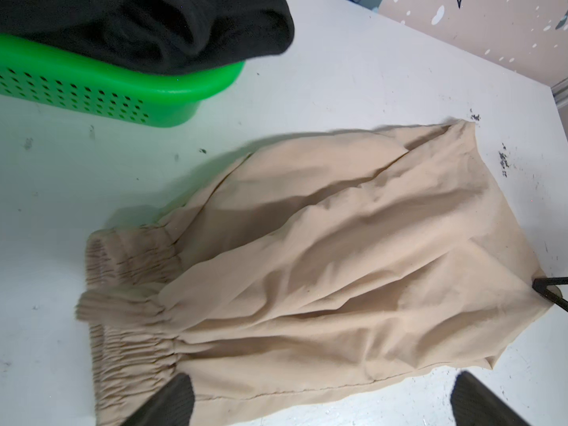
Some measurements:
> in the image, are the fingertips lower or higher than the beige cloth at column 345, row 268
lower
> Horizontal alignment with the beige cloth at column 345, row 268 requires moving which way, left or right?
right
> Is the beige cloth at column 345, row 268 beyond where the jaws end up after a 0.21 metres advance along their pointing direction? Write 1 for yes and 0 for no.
0
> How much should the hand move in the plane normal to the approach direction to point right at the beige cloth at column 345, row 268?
right: 0.024 metres; down: 0.049 metres
